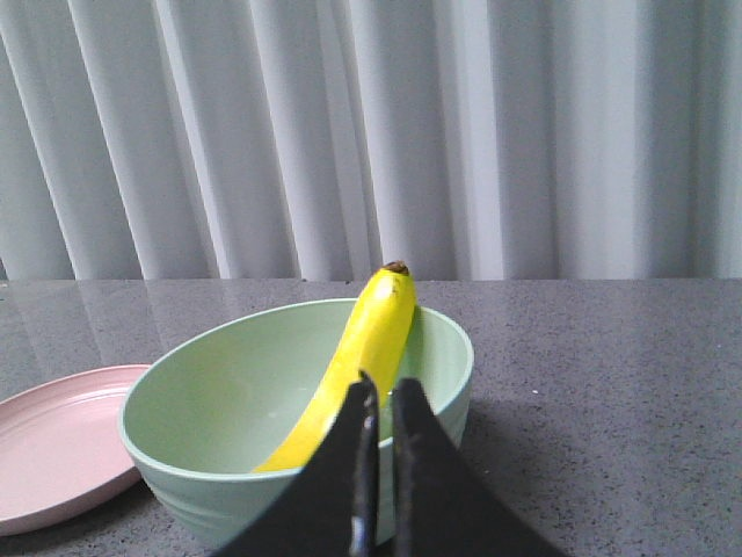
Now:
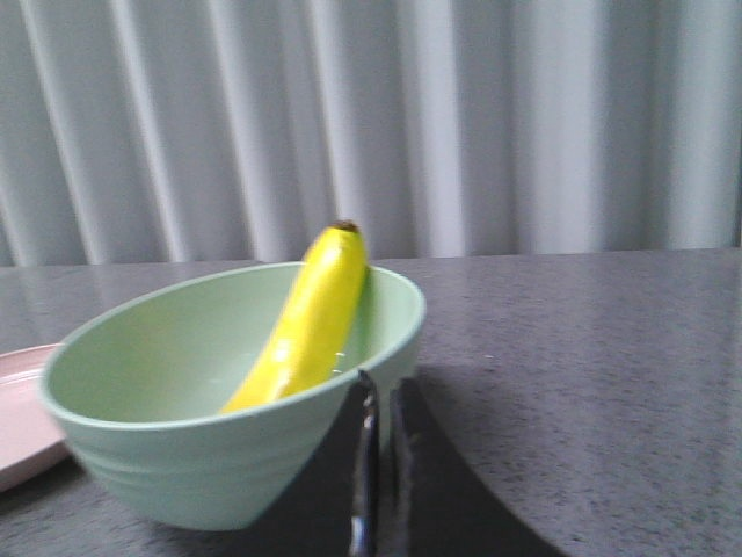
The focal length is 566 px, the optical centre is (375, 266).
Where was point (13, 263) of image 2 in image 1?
[72, 276]
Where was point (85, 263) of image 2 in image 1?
[138, 278]
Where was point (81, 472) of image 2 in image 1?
[152, 496]
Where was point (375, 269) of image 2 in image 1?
[424, 310]
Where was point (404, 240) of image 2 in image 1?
[444, 260]
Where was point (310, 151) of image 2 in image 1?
[354, 173]
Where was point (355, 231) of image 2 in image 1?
[405, 273]
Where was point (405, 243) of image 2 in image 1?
[445, 262]
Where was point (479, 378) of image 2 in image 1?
[526, 416]
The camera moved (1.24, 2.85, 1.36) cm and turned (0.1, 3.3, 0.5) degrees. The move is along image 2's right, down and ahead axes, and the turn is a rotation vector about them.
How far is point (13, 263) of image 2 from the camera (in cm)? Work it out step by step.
Match in image 1: (72, 276)
Lens distortion: small
With the camera's turn undone = (72, 276) rotated by (-0.1, -3.3, -0.5) degrees = (29, 280)
Shift in y = 280 − 263 = 17 px
Pixels from centre = 280 − 266 = 14 px
Depth = (focal length × move down − pixels from centre × move ahead) / shift = (566 × 2.85 − 14 × 1.36) / 17 = (1613.1 − 19.04) / 17 = 1594.06 / 17 = 93.8 cm
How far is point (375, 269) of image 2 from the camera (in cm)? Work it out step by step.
Match in image 1: (424, 310)
Lens distortion: small
With the camera's turn undone = (424, 310) rotated by (-0.1, -3.3, -0.5) degrees = (392, 311)
Shift in y = 311 − 269 = 42 px
Pixels from centre = 311 − 266 = 45 px
Depth = (focal length × move down − pixels from centre × move ahead) / shift = (566 × 2.85 − 45 × 1.36) / 42 = (1613.1 − 61.2) / 42 = 1551.9 / 42 = 37.0 cm
